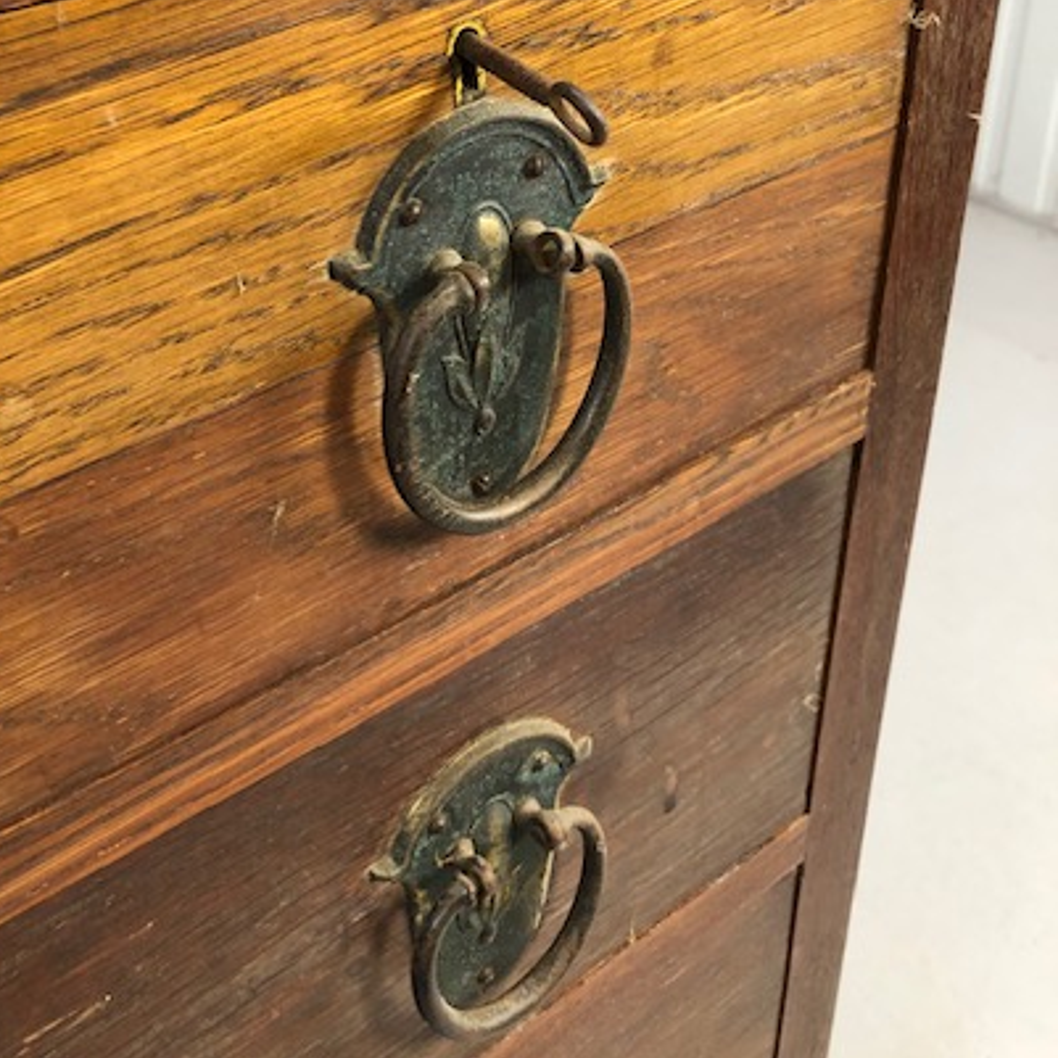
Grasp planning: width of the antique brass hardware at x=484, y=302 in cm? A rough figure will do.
7
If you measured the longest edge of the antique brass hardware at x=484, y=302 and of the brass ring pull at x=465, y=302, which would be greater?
antique brass hardware
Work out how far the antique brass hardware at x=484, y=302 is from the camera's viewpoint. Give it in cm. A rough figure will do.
50
